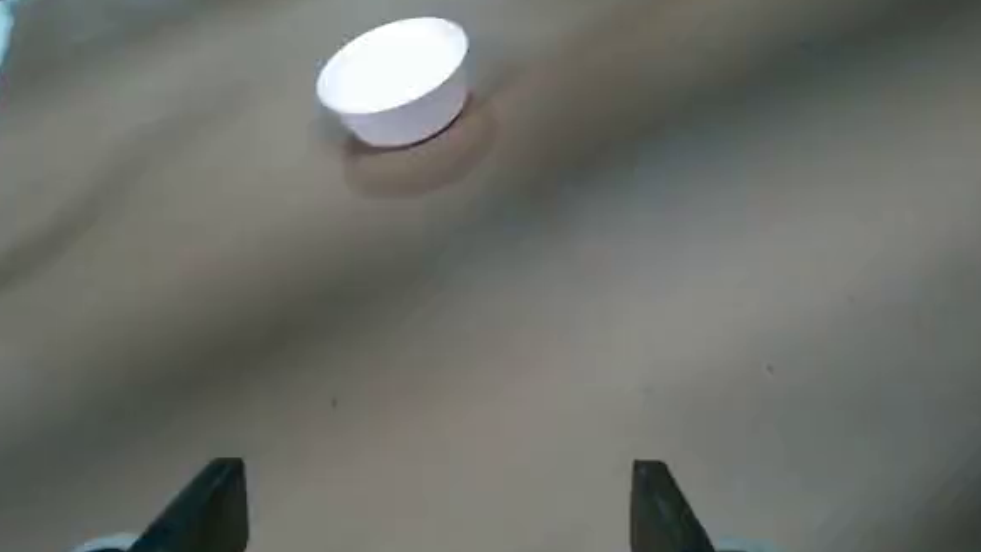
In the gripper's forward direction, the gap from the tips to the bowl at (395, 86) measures 0.37m.
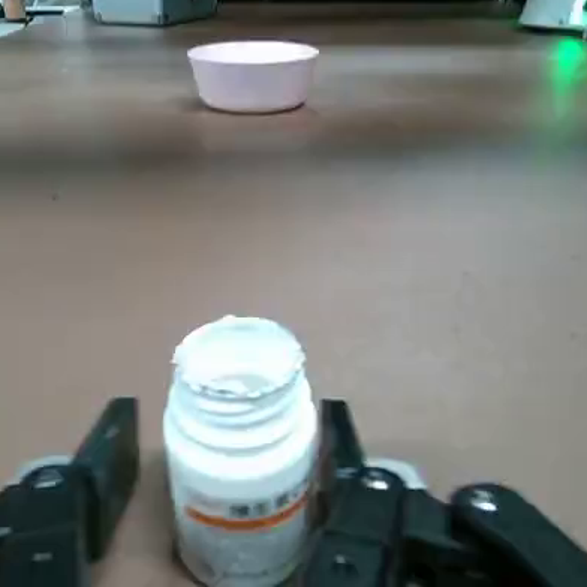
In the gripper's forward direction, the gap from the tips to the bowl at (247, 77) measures 0.36m.
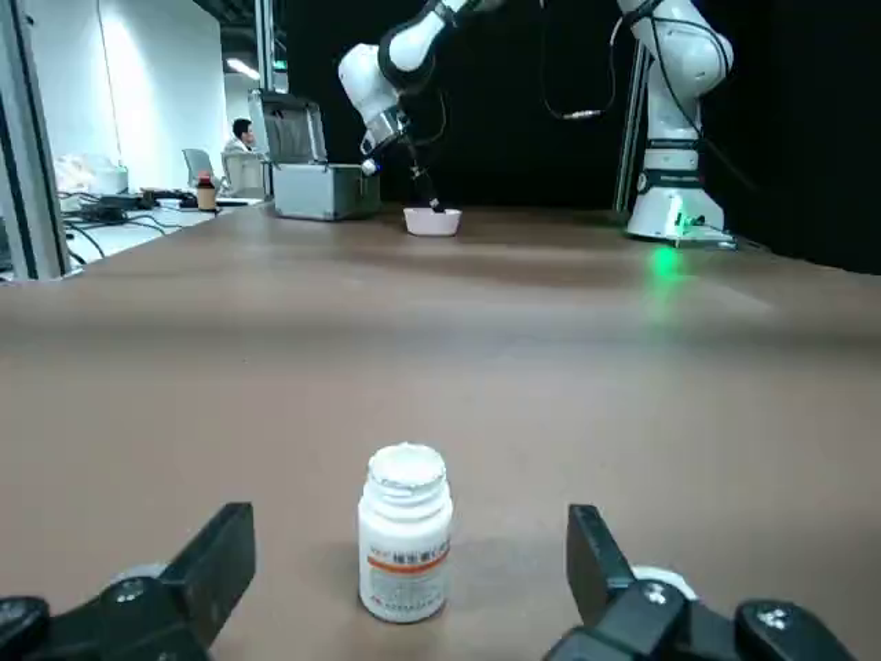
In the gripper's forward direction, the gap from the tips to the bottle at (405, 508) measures 0.02m.
